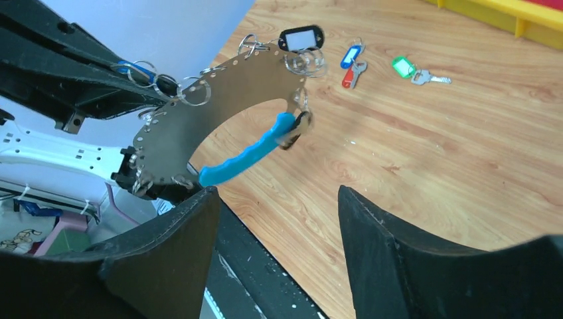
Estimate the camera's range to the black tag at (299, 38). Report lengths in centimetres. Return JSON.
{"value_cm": 23.5}
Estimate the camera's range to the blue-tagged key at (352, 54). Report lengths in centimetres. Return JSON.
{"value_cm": 50.0}
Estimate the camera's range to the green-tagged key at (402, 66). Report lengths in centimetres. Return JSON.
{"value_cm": 43.5}
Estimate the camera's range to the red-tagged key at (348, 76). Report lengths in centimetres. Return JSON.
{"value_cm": 48.7}
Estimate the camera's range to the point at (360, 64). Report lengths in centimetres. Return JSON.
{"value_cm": 48.3}
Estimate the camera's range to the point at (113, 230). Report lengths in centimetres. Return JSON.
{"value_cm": 71.7}
